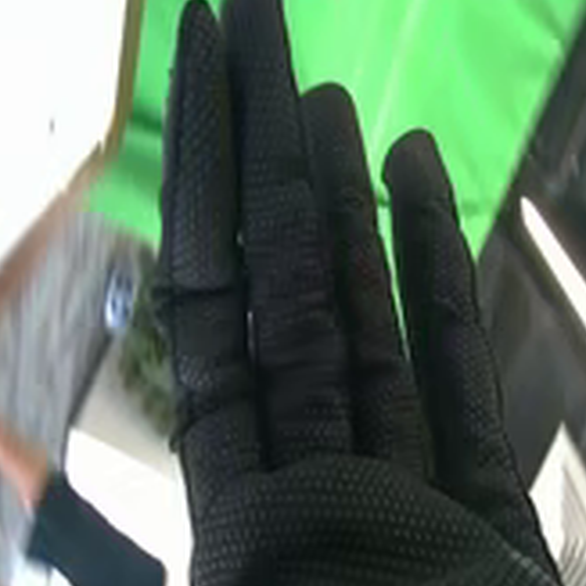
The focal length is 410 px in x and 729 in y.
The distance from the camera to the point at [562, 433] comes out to 1.84 meters.
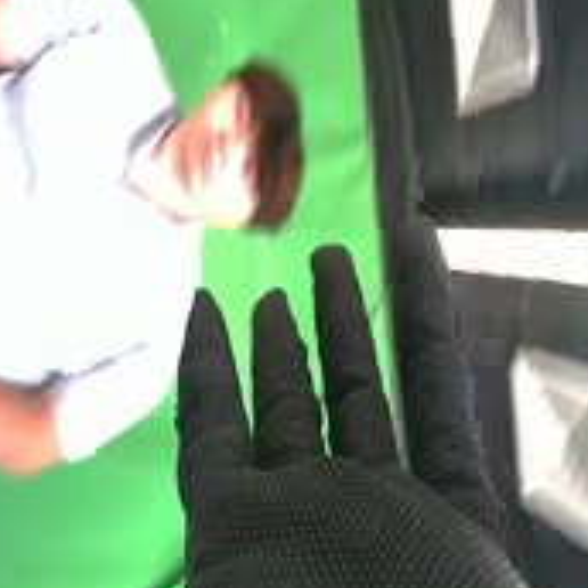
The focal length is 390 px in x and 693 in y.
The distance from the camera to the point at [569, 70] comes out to 1.65 meters.
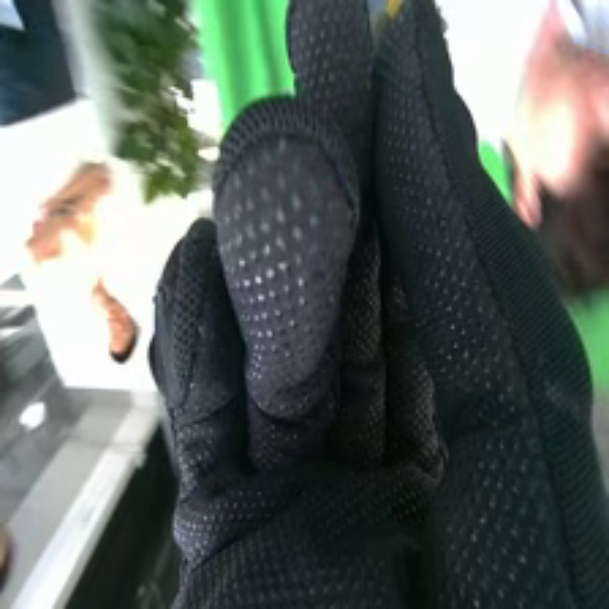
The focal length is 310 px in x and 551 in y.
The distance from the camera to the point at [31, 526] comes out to 2.24 meters.
